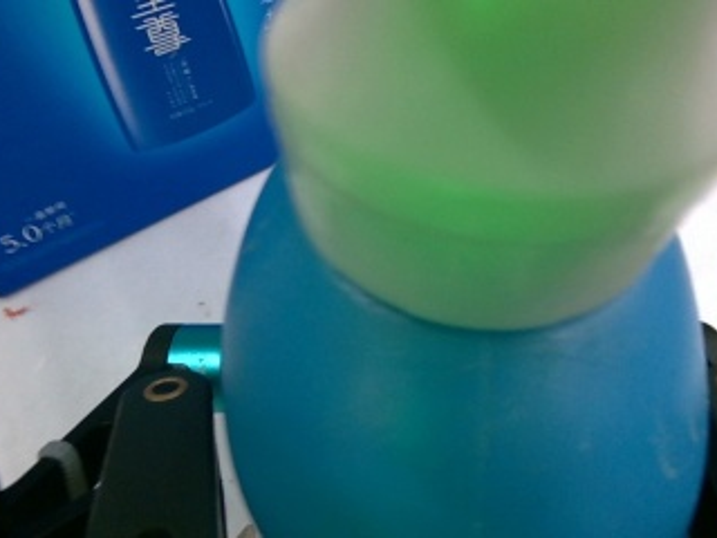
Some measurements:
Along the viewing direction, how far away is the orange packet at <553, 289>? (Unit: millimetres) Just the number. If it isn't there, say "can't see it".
can't see it
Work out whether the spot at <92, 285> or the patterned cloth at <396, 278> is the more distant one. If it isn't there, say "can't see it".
can't see it
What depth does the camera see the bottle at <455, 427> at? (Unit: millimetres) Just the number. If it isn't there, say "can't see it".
59
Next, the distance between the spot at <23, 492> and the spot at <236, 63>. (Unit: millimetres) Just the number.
213
